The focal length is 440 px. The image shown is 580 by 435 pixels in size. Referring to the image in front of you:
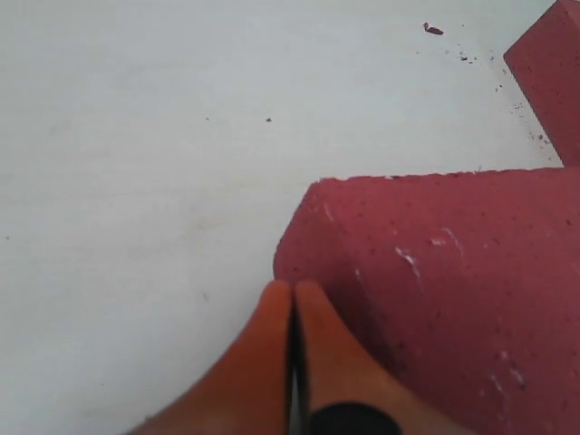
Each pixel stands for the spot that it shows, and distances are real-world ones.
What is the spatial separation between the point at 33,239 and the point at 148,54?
0.100m

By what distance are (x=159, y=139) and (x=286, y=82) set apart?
0.076 m

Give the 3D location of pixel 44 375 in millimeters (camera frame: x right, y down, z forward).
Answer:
(-73, 54, 135)

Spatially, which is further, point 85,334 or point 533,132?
point 533,132

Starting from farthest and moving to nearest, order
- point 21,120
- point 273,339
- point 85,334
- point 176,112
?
point 176,112 → point 21,120 → point 85,334 → point 273,339

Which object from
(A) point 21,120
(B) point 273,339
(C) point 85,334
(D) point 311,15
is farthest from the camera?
(D) point 311,15

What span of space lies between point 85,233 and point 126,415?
0.062 metres

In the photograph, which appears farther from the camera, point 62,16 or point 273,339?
point 62,16

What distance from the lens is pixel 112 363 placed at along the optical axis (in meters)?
0.143

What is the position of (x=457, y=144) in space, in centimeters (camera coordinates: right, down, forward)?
(9.4, -2.9, 25.0)

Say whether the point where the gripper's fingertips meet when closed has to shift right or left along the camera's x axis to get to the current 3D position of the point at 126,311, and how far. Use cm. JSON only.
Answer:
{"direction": "left", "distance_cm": 5.6}

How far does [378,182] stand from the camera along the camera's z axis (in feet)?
0.407

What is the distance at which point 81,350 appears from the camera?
0.142m

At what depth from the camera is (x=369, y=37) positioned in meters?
0.274

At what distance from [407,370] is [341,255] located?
0.099 feet

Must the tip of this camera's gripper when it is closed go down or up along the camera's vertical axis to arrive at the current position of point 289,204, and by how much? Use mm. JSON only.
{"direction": "up", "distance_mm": 29}

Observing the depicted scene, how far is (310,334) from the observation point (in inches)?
3.43

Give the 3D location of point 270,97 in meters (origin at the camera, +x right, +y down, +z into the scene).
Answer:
(-0.009, -0.050, 0.222)

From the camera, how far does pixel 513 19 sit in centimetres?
34.6

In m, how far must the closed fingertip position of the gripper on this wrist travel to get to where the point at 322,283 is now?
0.012

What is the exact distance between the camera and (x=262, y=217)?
7.36 inches

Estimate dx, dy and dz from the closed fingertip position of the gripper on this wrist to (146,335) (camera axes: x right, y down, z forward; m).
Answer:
(-0.049, 0.014, 0.031)

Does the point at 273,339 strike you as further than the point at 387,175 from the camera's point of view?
No

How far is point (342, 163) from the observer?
0.711 ft

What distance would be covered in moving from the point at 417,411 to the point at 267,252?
0.121 m

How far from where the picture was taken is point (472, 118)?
0.266 m
